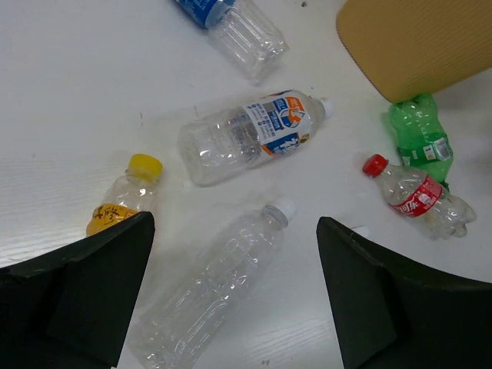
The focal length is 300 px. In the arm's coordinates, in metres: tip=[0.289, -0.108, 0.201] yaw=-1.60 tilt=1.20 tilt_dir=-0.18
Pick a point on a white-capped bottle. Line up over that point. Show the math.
White-capped bottle: at (229, 141)
Spot straight below the gripper: (175, 249)
Error right in the picture ≈ 0.035 m
Error up in the picture ≈ 0.102 m
Picture right, in the arm's axes = (cos(yaw), sin(yaw)) = (cos(-1.60), sin(-1.60)) = (-0.029, -1.000)
Picture up, in the arm's axes = (-sin(yaw), cos(yaw)) = (1.000, -0.029)
Move = error right × picture right + error up × picture up = 0.035 × (-0.029, -1.000) + 0.102 × (1.000, -0.029) = (0.101, -0.038) m
New position = tip + move = (0.289, -0.108) + (0.101, -0.038) = (0.390, -0.146) m
Distance to move = √(0.101² + (-0.038)²) = 0.108 m
Lined up before moving (within 0.02 m)? 0.108 ≥ 0.02, so no
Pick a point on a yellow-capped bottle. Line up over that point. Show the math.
Yellow-capped bottle: at (132, 194)
Spot straight below the gripper: (175, 249)
Error right in the picture ≈ -0.049 m
Error up in the picture ≈ 0.048 m
Picture right, in the arm's axes = (cos(yaw), sin(yaw)) = (cos(-1.60), sin(-1.60)) = (-0.029, -1.000)
Picture up, in the arm's axes = (-sin(yaw), cos(yaw)) = (1.000, -0.029)
Move = error right × picture right + error up × picture up = -0.049 × (-0.029, -1.000) + 0.048 × (1.000, -0.029) = (0.049, 0.048) m
New position = tip + move = (0.289, -0.108) + (0.049, 0.048) = (0.338, -0.060) m
Distance to move = √(0.049² + 0.048²) = 0.069 m
Lined up before moving (within 0.02 m)? 0.069 ≥ 0.02, so no
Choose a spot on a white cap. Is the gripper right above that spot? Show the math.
White cap: at (282, 203)
Spot straight below the gripper: (175, 249)
Error right in the picture ≈ 0.107 m
Error up in the picture ≈ 0.053 m
Picture right, in the arm's axes = (cos(yaw), sin(yaw)) = (cos(-1.60), sin(-1.60)) = (-0.029, -1.000)
Picture up, in the arm's axes = (-sin(yaw), cos(yaw)) = (1.000, -0.029)
Move = error right × picture right + error up × picture up = 0.107 × (-0.029, -1.000) + 0.053 × (1.000, -0.029) = (0.050, -0.109) m
New position = tip + move = (0.289, -0.108) + (0.050, -0.109) = (0.339, -0.217) m
Distance to move = √(0.050² + (-0.109)²) = 0.120 m
Lined up (within 0.02 m)? 0.120 ≥ 0.02, so no
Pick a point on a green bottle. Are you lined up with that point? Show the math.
Green bottle: at (423, 142)
Spot straight below the gripper: (175, 249)
Error right in the picture ≈ 0.325 m
Error up in the picture ≈ 0.158 m
Picture right, in the arm's axes = (cos(yaw), sin(yaw)) = (cos(-1.60), sin(-1.60)) = (-0.029, -1.000)
Picture up, in the arm's axes = (-sin(yaw), cos(yaw)) = (1.000, -0.029)
Move = error right × picture right + error up × picture up = 0.325 × (-0.029, -1.000) + 0.158 × (1.000, -0.029) = (0.149, -0.330) m
New position = tip + move = (0.289, -0.108) + (0.149, -0.330) = (0.438, -0.438) m
Distance to move = √(0.149² + (-0.330)²) = 0.362 m
Lined up (within 0.02 m)? 0.362 ≥ 0.02, so no
